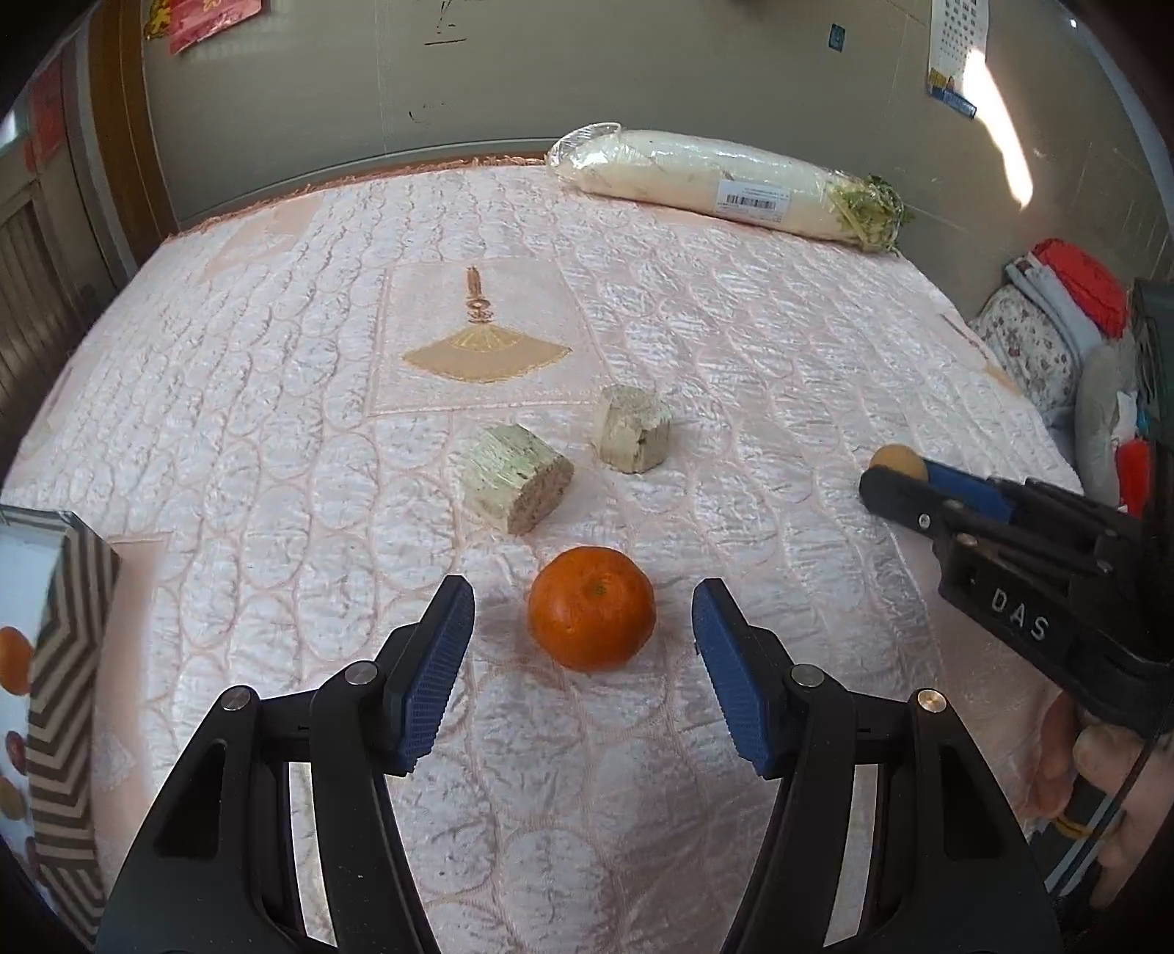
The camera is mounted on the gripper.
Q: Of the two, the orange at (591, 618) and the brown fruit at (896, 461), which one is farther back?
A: the brown fruit
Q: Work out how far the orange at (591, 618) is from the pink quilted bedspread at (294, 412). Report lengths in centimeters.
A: roughly 15.8 centimeters
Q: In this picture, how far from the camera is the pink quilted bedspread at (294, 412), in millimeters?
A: roughly 171 millimeters
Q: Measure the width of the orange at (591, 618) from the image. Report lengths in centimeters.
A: roughly 3.3 centimeters
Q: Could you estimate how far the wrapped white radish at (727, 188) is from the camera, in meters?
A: roughly 0.285 meters
